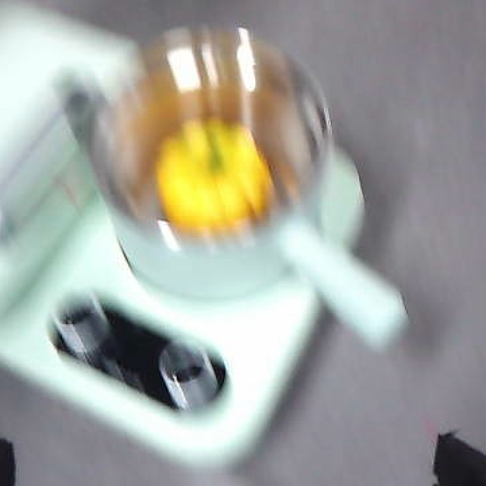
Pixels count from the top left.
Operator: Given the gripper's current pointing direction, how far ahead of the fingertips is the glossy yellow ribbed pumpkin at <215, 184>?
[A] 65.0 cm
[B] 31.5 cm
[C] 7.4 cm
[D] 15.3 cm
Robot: B
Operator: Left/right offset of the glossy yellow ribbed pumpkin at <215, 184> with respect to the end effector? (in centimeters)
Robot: 0.6 cm left
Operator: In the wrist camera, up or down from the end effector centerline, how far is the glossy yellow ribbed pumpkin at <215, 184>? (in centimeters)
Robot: 0.3 cm up
